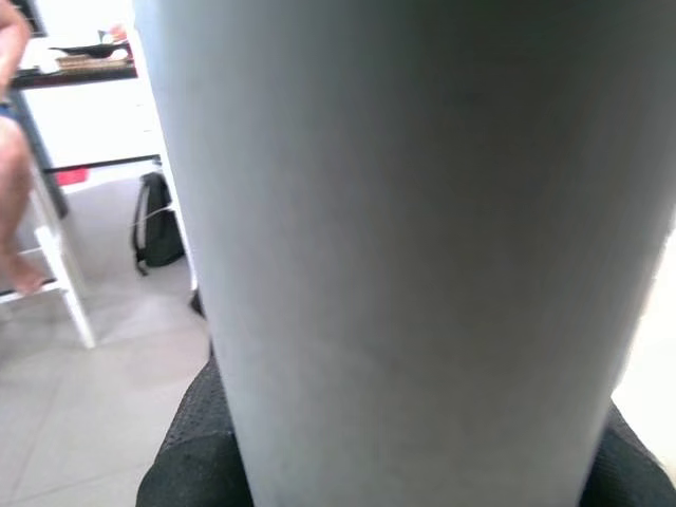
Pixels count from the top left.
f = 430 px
the leg @ column 411, row 242 depth estimate:
4.6 cm.
pixel column 616, row 31–the leg @ column 411, row 242 distance:
2.7 cm.
pixel column 594, row 365 distance from viewpoint:
5.5 cm.
Euclidean pixel column 464, row 56–pixel column 326, row 308:
3.0 cm.
measured depth of pixel column 320, row 32:
3.9 cm.
pixel column 326, row 308 depth:
5.0 cm.
camera-to-pixel column 464, row 56 distance:
3.9 cm.
